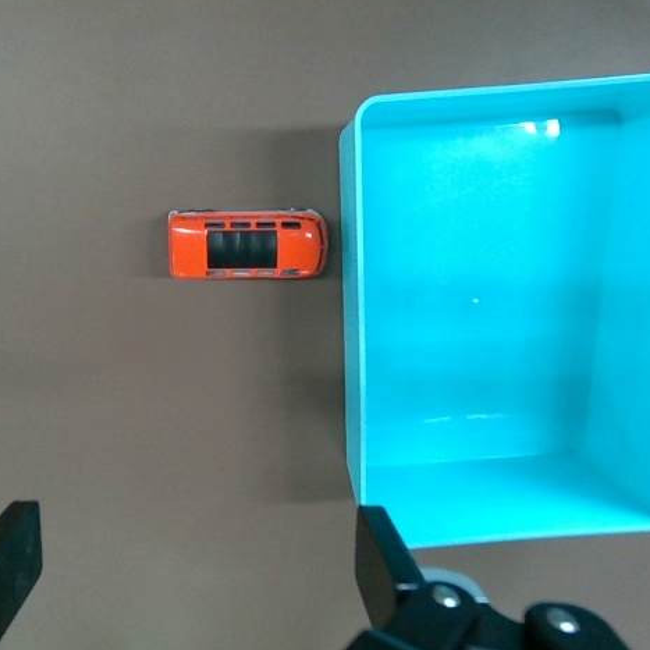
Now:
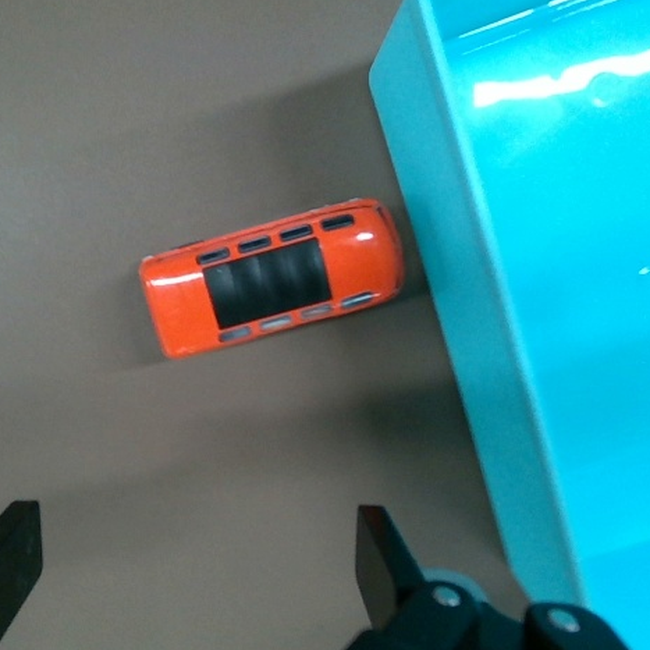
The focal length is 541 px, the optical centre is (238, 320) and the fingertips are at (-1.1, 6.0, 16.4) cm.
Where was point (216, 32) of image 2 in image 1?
[253, 81]
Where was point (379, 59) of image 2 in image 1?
[346, 128]
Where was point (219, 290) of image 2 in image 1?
[213, 245]
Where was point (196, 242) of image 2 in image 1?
[208, 211]
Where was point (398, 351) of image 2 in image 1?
[313, 309]
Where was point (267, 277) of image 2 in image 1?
[242, 245]
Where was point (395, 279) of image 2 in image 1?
[317, 265]
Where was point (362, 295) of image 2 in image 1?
[294, 270]
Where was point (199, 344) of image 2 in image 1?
[193, 273]
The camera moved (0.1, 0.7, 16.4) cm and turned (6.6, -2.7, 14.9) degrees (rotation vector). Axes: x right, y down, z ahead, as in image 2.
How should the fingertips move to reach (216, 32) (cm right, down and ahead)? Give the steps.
Same point in image 1: (253, 81)
Lens distortion: small
Without the rotation = (253, 81) rotated by (-6.6, 2.7, -14.9) degrees = (226, 152)
Disparity in y = 152 - 32 = 120 px
Pixels from centre = 152 - 320 = -168 px
Depth = (focal length * move down - pixels from centre * move ahead) / disparity = (541 * 0.7 - (-168) * 16.4) / 120 = (378.7 - (-2755.2)) / 120 = 3133.9 / 120 = 26.1 cm
Right of the camera ≈ -1.1 cm
Down from the camera ≈ -14.0 cm
Offset = (right, down, depth) - fingertips = (-1.1, -14.0, 26.1) - (-1.1, 6.0, 16.4) = (0.0, -20.0, 9.7) cm
Is that point where the fingertips would close? no
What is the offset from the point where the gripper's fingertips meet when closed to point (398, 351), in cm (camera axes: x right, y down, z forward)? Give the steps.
Same point in image 1: (313, 309)
Lens distortion: small
Without the rotation = (313, 309) rotated by (-6.6, 2.7, -14.9) degrees = (342, 348)
Disparity in x = 342 - 398 = -56 px
Pixels from centre = 342 - 238 = 104 px
Depth = (focal length * move right - pixels from centre * move ahead) / disparity = (541 * 0.1 - 104 * 16.4) / (-56) = (54.1 - 1705.6) / (-56) = -1651.5 / (-56) = 29.5 cm
Right of the camera = (x - centre x) * depth / focal length = (398 - 238) * 29.5 / 541 = 8.7 cm
Down from the camera = (y - centre y) * depth / focal length = (351 - 320) * 29.5 / 541 = 1.7 cm
Offset = (right, down, depth) - fingertips = (8.7, 1.7, 29.5) - (-1.1, 6.0, 16.4) = (9.8, -4.3, 13.1) cm
Is that point where the fingertips would close? no
